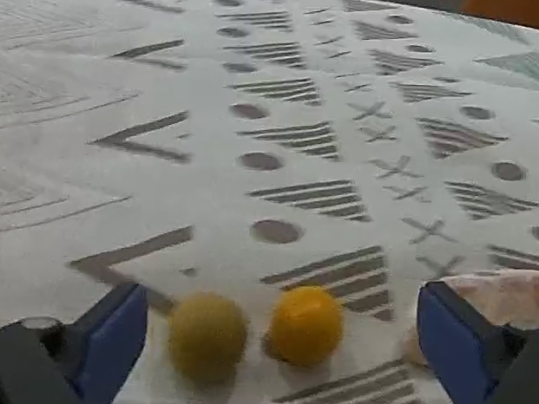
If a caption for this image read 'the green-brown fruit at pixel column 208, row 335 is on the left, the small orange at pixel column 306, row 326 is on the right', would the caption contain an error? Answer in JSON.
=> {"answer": "no"}
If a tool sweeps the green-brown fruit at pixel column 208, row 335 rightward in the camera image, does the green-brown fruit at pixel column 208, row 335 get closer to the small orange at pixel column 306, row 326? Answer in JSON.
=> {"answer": "yes"}
